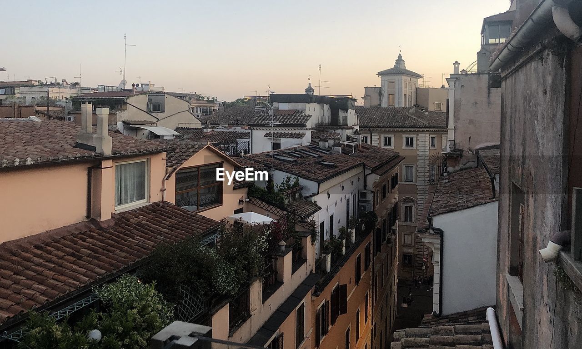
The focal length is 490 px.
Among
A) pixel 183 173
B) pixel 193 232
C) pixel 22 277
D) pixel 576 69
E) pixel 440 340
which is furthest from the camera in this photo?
pixel 183 173

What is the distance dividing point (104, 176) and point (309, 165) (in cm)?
1011

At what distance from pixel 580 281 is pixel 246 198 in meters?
11.7

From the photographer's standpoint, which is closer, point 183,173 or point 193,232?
point 193,232

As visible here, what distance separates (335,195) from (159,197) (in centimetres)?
872

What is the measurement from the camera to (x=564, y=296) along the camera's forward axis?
11.5 ft

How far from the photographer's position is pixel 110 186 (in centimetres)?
890

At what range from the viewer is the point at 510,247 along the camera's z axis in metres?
6.21

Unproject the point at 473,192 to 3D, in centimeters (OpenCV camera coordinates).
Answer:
(434, 44, 1172)

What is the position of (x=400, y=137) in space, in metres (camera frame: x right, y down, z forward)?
(8.72, -2.95, 39.16)

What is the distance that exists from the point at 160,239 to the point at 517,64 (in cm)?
614

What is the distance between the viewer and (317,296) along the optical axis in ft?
44.9

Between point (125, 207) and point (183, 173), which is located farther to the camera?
point (183, 173)

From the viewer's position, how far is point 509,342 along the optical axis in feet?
20.3

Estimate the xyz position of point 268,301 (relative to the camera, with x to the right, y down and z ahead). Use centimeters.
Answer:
(-47, 268, 1030)

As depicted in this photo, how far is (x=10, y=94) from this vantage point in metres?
48.4

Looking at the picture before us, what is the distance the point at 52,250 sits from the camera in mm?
7117

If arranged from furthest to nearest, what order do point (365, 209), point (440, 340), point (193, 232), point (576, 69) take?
point (365, 209), point (193, 232), point (440, 340), point (576, 69)

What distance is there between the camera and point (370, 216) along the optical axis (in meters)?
21.7

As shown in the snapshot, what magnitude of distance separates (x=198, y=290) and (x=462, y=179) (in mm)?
10129

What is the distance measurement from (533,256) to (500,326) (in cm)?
290

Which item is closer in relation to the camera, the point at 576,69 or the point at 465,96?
the point at 576,69

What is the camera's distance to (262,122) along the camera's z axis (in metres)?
25.2
